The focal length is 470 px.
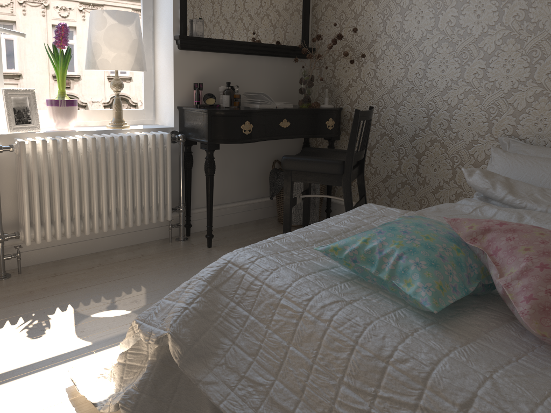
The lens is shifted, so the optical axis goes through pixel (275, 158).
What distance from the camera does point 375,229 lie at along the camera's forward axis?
118 cm

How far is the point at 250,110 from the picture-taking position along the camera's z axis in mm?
2738

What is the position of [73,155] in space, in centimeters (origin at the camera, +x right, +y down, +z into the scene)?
(-102, -2, 241)

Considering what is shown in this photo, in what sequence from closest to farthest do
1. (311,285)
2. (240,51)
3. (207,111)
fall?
(311,285) → (207,111) → (240,51)

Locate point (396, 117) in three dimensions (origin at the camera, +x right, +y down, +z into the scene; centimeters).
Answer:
(77, -26, 300)

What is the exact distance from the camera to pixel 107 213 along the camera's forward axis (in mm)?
2626

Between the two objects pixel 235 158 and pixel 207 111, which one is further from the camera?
pixel 235 158

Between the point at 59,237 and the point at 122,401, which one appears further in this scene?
the point at 59,237

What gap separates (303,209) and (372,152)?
0.62 m

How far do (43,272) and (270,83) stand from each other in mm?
1851

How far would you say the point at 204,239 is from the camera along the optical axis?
117 inches

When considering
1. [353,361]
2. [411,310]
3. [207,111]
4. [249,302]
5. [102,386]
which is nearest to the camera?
[353,361]

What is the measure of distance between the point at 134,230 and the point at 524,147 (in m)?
2.17

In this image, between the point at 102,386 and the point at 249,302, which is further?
the point at 102,386

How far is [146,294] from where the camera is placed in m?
2.18

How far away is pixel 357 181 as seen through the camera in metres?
2.86

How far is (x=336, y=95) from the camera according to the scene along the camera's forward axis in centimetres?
338

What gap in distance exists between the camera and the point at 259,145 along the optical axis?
336 centimetres

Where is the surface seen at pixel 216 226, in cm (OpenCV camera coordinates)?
(-40, 46, 321)

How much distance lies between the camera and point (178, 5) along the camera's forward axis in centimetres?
283

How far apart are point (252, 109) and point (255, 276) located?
162 centimetres

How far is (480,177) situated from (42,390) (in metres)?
1.82

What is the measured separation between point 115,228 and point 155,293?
1.86 feet
